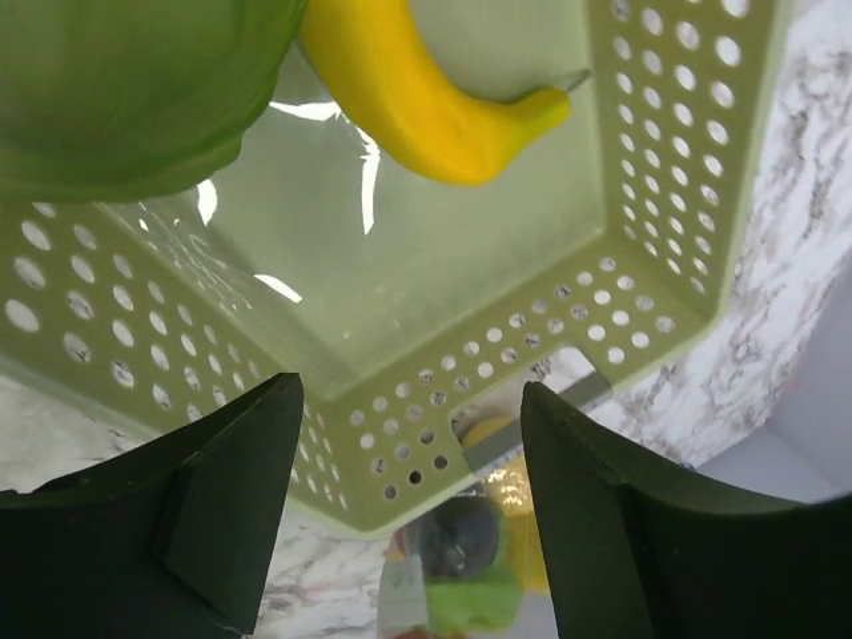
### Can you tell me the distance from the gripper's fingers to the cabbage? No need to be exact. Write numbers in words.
ninety-six millimetres

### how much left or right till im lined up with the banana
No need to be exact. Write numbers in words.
thirteen millimetres to the right

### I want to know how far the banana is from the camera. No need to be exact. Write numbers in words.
one hundred seventy-three millimetres

